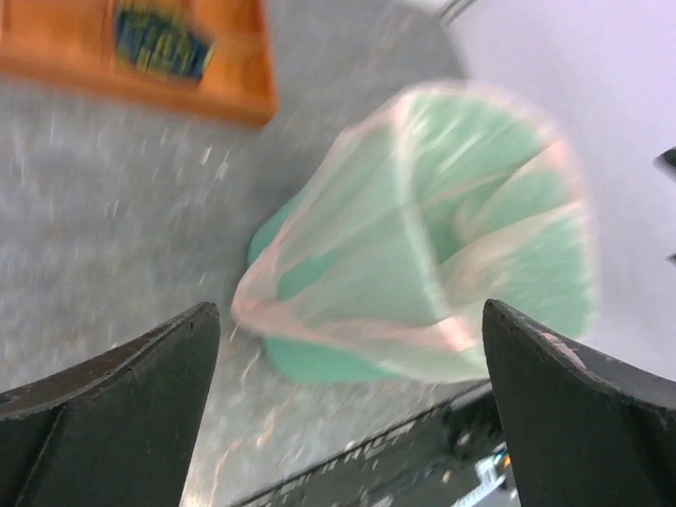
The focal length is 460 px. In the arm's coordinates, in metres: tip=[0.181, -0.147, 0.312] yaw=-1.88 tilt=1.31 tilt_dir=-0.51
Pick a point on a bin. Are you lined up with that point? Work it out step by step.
Bin: pixel (318, 362)
Spot straight below the gripper: (130, 384)
Offset right in the image ≈ 0.130 m
Offset up in the image ≈ 0.018 m
Image right, in the arm's axes = (cos(yaw), sin(yaw)) = (cos(-1.88), sin(-1.88)) = (-0.304, -0.953)
Image up, in the arm's axes = (-sin(yaw), cos(yaw)) = (0.953, -0.304)
Move = offset right × image right + offset up × image up = 0.130 × (-0.304, -0.953) + 0.018 × (0.953, -0.304) = (-0.022, -0.129) m
New position = tip + move = (0.181, -0.147) + (-0.022, -0.129) = (0.159, -0.276) m
Length of the move = √((-0.022)² + (-0.129)²) = 0.131 m
Lined up (within 0.02 m)? 0.131 ≥ 0.02, so no
